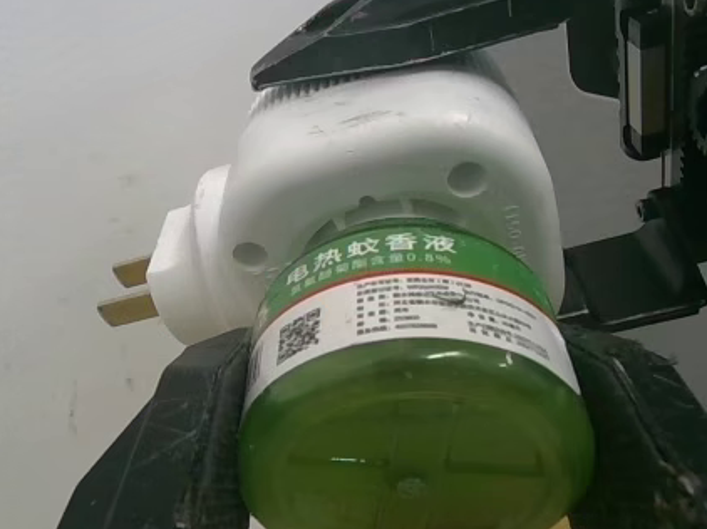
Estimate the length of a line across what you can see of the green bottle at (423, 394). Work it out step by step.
Actual size ≈ 3.7 cm
Opposite edges: (247, 394), (578, 394)
Size in the image = 578 − 247 = 331 px
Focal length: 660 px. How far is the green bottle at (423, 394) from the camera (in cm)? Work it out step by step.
Depth = focal length × actual size ÷ size in the image = 660 × 3.7 ÷ 331 = 7.4 cm
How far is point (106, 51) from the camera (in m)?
0.255
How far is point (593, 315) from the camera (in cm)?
13.0
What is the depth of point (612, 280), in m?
0.133
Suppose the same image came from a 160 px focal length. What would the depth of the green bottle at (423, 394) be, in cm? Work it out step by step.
Depth = focal length × actual size ÷ size in the image = 160 × 3.7 ÷ 331 = 1.8 cm
